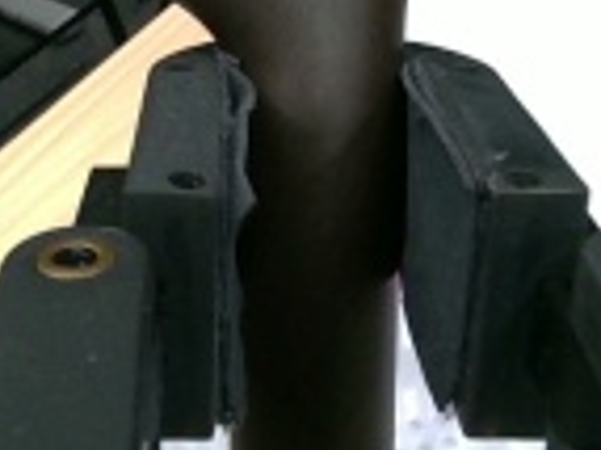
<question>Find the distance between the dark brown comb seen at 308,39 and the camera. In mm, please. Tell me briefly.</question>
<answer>The camera is separated from the dark brown comb seen at 308,39 by 96 mm.</answer>
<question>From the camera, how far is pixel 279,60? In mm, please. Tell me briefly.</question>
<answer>Looking through the camera, pixel 279,60 is about 97 mm away.</answer>
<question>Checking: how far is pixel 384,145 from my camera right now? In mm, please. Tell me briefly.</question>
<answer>From the viewpoint of this photo, pixel 384,145 is 102 mm away.</answer>
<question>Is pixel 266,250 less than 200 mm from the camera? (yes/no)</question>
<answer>yes</answer>
